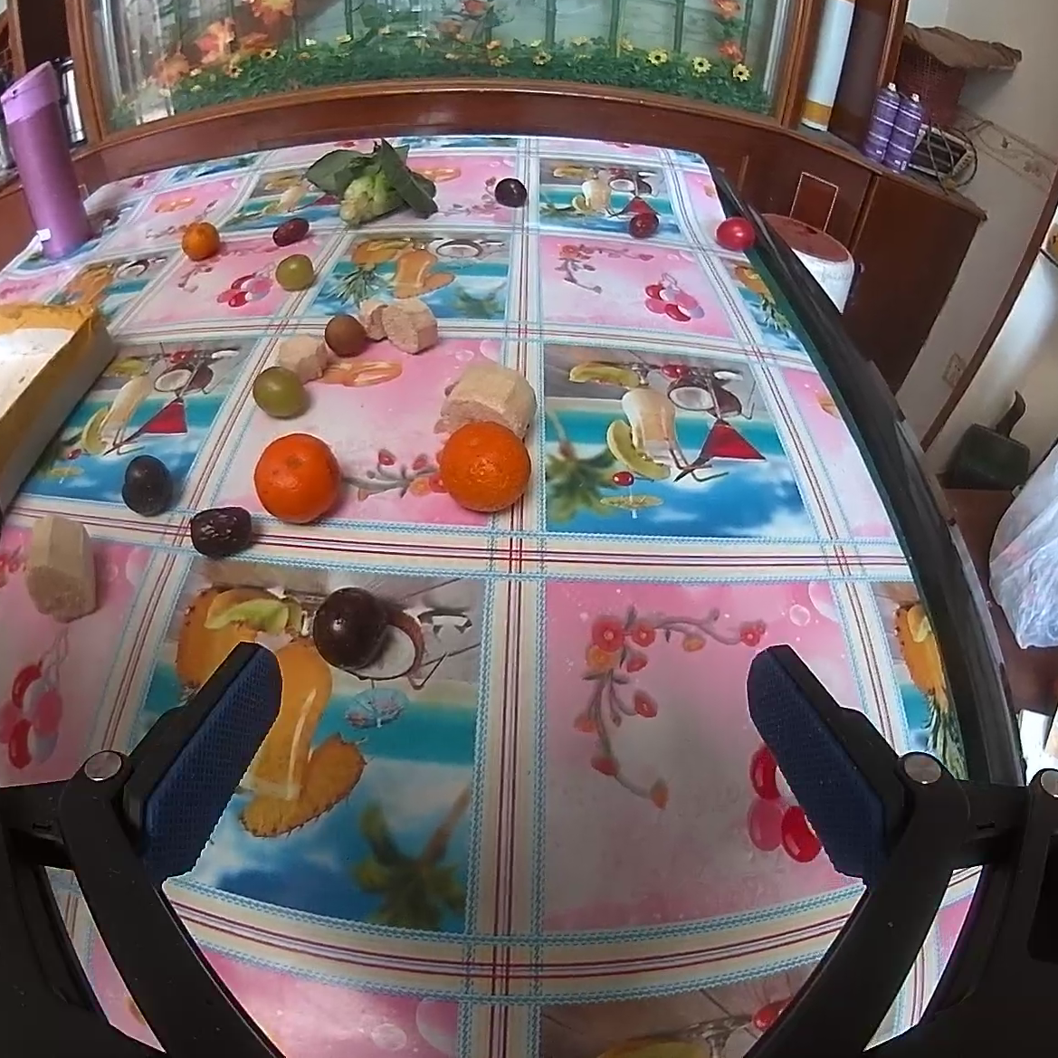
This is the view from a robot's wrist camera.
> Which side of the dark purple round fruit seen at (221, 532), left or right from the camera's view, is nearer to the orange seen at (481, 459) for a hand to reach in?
right
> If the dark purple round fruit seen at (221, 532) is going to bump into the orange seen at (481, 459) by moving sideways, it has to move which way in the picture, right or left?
right
